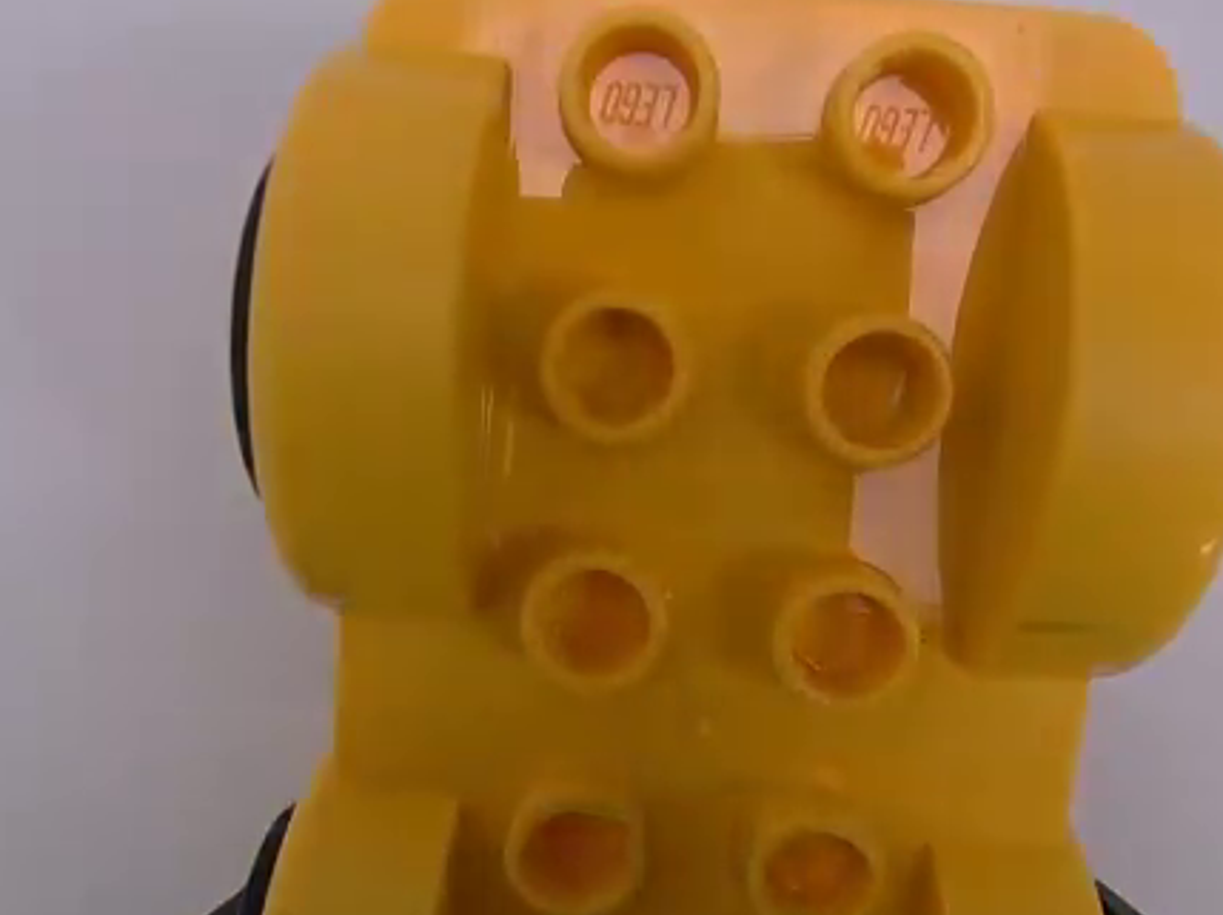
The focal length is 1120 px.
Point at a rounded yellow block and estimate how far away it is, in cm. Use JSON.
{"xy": [1116, 312], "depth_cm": 5.8}
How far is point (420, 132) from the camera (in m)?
0.06
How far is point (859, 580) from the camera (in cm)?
6.9
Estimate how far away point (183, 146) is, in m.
0.11
